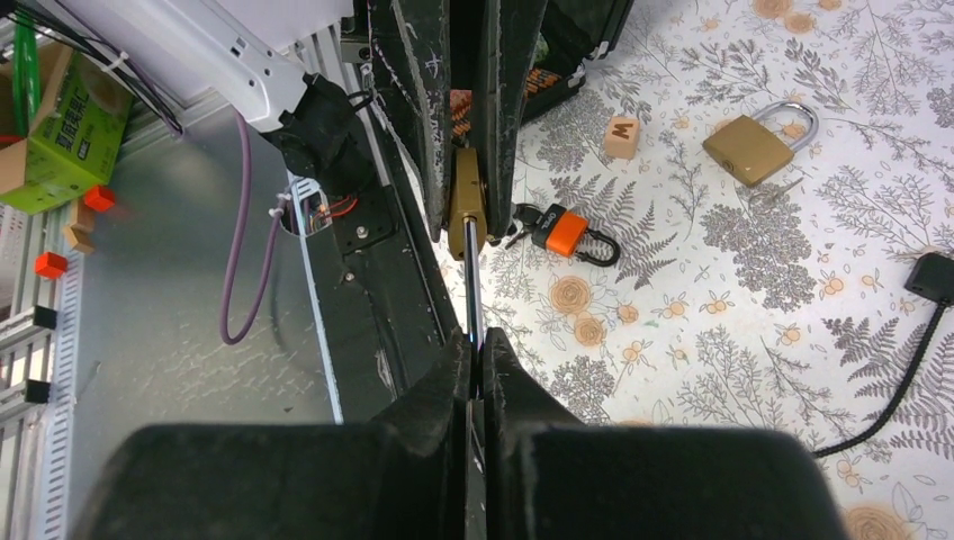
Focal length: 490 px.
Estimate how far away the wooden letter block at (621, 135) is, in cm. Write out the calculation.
Real size ≈ 4.2 cm
Edge pixels: (618, 157), (624, 116)
Apparent size = √((624 − 618)² + (157 − 116)²) = 41 px
Distance = focal length × real size / apparent size = 490 × 4.2 / 41 = 50.2 cm
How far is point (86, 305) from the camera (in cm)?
65.3
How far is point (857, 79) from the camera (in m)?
0.484
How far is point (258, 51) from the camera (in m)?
0.430
